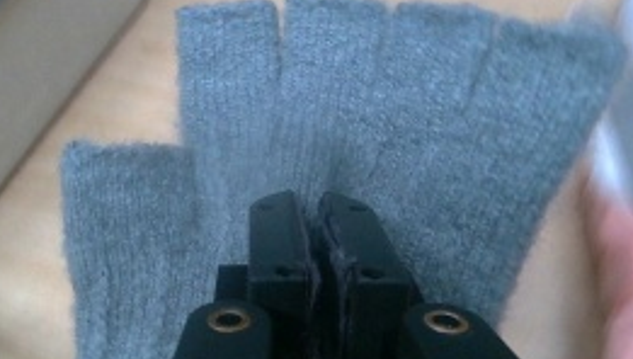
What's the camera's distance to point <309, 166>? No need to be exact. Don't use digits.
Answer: Six inches.
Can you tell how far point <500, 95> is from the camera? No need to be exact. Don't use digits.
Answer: Six inches.
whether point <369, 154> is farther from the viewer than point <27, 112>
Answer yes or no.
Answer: No.
